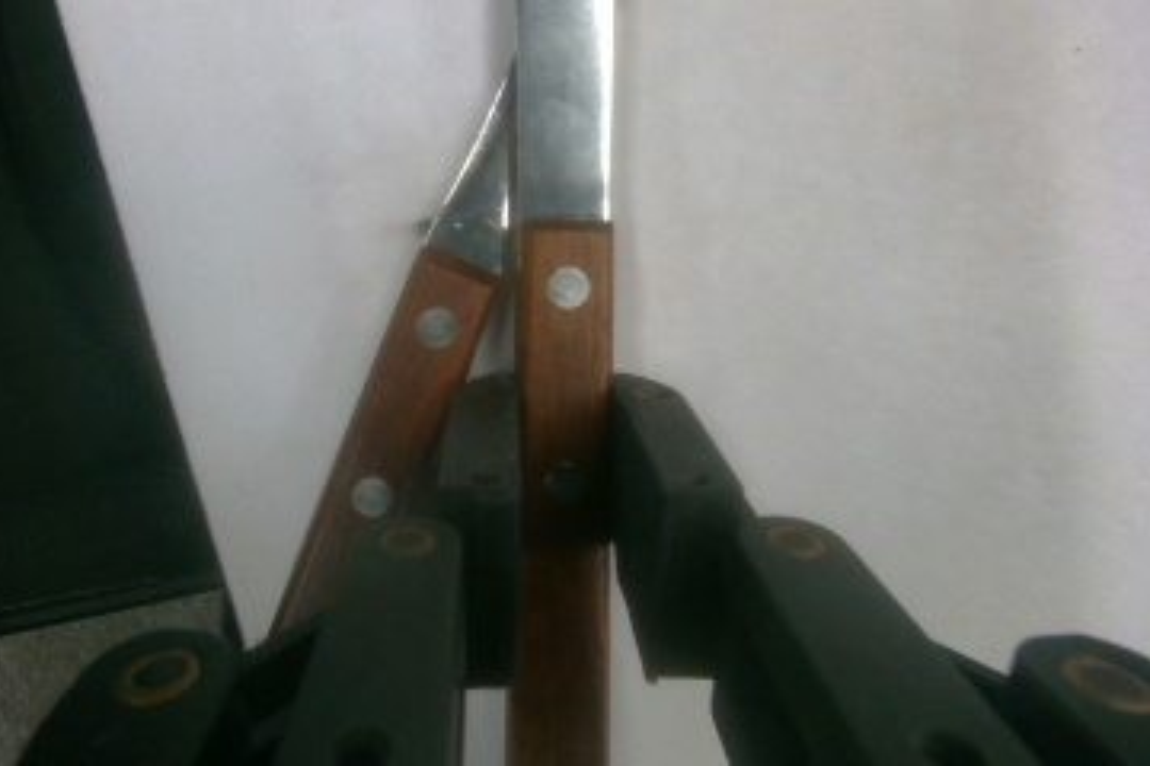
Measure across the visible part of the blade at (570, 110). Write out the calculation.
True span ≈ 1.2 cm
Opposite edges: (519, 110), (611, 110)
Apparent span = 611 - 519 = 92 px
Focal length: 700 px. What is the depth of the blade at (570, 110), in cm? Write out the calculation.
Depth = focal length × true span / apparent span = 700 × 1.2 / 92 = 9.1 cm
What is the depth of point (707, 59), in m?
0.11
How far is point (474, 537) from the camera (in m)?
0.07
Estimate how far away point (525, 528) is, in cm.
8.8
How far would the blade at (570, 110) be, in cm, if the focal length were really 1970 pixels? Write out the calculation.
Depth = focal length × true span / apparent span = 1970 × 1.2 / 92 = 25.7 cm
